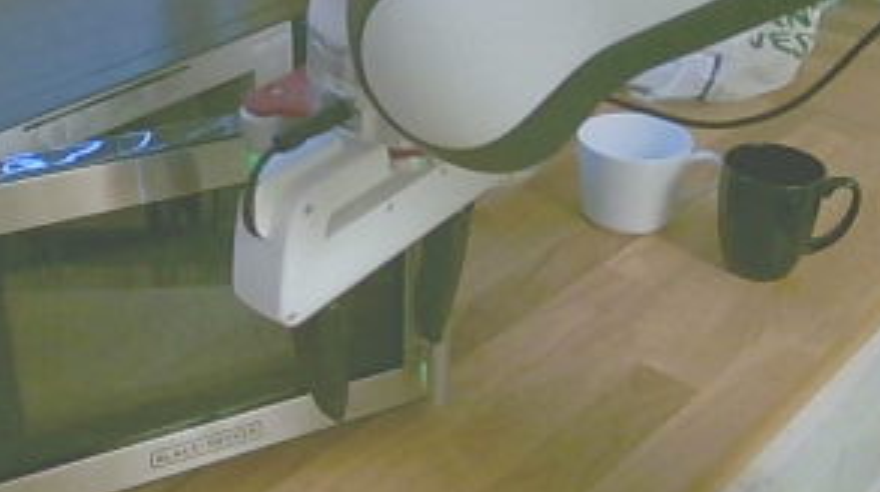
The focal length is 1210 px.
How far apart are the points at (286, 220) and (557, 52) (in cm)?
18.2
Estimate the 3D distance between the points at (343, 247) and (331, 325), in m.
0.053
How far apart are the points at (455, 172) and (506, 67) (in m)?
0.235
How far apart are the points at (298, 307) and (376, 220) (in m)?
0.060
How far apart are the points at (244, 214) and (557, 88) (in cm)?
19.8
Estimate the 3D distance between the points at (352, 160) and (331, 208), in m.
0.025
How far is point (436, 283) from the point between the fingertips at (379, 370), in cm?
5.9
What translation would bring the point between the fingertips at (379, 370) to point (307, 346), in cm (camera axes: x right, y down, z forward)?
-4.0, -2.5, -5.7
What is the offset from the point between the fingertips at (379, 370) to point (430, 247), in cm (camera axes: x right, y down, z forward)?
2.9, -7.1, -0.6
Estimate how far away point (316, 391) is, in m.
0.649
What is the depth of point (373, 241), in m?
0.596
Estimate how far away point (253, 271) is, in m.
0.560
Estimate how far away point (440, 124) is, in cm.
42.5
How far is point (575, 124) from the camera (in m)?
0.415
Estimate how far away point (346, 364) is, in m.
0.633
